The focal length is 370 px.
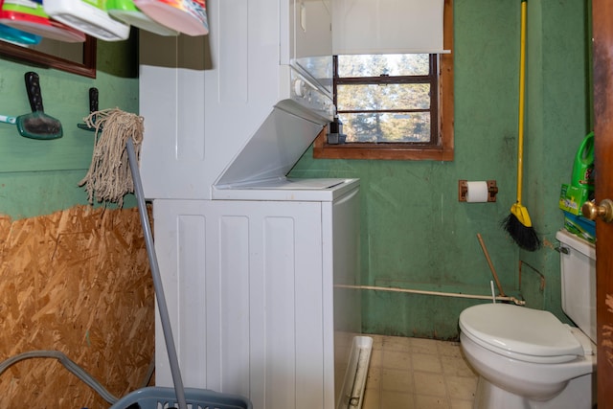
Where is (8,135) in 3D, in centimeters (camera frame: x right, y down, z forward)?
(-83, -19, 103)

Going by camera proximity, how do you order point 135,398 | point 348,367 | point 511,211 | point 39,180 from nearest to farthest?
point 39,180, point 135,398, point 348,367, point 511,211

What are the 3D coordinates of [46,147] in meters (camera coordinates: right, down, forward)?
(-0.81, -0.18, 1.16)

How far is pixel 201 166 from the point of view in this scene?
1421mm

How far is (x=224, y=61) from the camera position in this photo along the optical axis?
4.50 ft

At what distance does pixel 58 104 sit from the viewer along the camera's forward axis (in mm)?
1189

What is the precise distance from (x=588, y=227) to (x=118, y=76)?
6.60 feet

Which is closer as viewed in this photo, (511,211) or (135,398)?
(135,398)

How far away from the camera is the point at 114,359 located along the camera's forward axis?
4.79 ft

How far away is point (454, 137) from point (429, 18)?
2.34ft

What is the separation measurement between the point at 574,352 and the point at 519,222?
0.82 meters

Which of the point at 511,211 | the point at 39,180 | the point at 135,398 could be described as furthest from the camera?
the point at 511,211

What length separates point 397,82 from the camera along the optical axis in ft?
7.75

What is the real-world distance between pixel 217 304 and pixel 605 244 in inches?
49.4

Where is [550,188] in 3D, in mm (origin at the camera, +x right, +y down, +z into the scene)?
(1196, -80, 1825)

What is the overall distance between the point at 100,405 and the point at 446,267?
191 centimetres

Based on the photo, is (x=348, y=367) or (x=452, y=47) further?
(x=452, y=47)

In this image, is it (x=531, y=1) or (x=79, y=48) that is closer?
(x=79, y=48)

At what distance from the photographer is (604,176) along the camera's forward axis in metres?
0.98

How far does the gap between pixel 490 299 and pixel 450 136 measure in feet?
3.30

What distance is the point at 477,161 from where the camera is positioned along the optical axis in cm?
222

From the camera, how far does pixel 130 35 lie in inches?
61.9

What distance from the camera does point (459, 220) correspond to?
7.43ft
